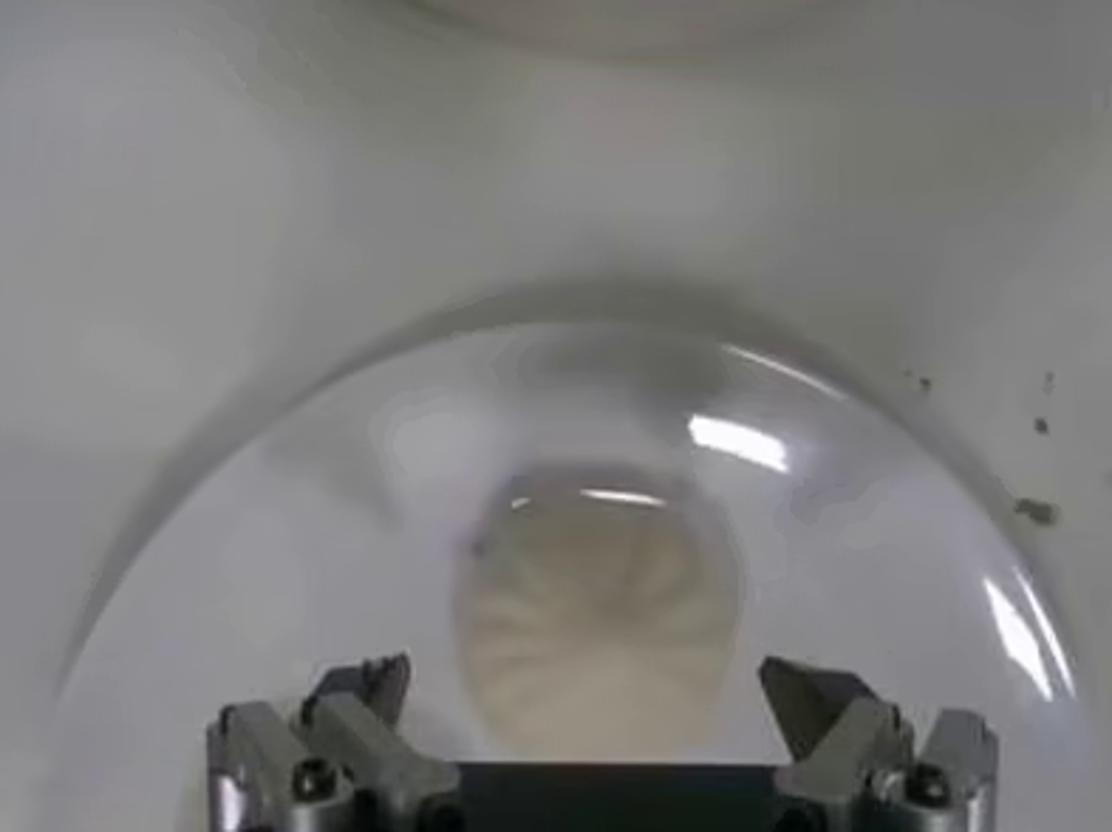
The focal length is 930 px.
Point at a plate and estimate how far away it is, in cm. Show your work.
Position in the image: (338, 547)
Opposite edges: (82, 648), (1061, 645)
Size in pixels = √((1061 − 82)² + (648 − 645)²) = 979 px
True size ≈ 30.7 cm
Depth = focal length × true size ÷ size in pixels = 930 × 30.7 ÷ 979 = 29.2 cm
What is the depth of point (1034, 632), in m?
0.31
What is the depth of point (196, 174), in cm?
29.6
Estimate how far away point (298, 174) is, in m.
0.30
